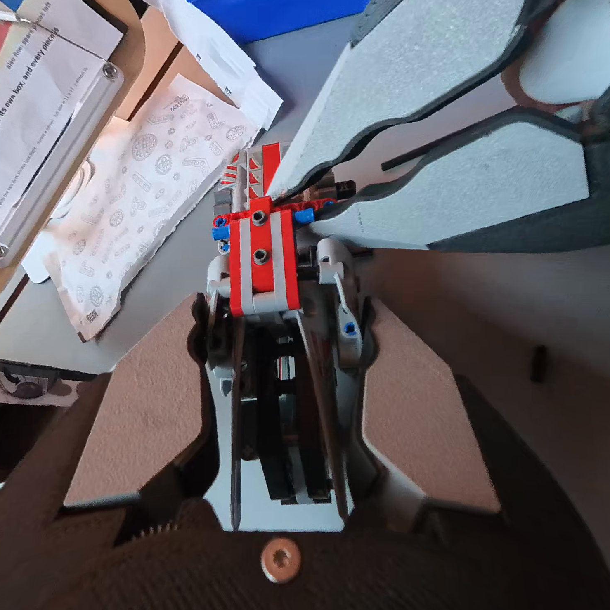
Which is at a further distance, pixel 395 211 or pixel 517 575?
pixel 395 211

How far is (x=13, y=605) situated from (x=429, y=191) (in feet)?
0.418

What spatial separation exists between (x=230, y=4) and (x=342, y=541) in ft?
1.419

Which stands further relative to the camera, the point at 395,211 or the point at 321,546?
the point at 395,211

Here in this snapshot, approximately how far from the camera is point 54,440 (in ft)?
0.219

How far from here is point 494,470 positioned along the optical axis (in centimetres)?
6.7

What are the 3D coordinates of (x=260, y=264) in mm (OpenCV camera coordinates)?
(-16, -14, 118)

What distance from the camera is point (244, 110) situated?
305mm

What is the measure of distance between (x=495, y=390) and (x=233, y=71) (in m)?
0.367

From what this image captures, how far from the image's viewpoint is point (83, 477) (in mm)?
60

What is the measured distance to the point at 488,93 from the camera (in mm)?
223

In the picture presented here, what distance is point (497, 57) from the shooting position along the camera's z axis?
0.086 metres

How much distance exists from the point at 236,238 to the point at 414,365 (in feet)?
0.250

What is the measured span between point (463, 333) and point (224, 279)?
0.410 feet

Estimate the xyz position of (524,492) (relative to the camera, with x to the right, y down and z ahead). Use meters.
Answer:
(0.041, 0.036, 0.063)

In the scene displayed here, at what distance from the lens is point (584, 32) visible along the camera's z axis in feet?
0.307

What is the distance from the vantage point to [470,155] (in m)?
0.097

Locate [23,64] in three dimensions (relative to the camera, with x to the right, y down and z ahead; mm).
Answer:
(-243, -206, 288)

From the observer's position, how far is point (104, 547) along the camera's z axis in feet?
0.163

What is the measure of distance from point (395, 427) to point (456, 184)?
0.072 metres
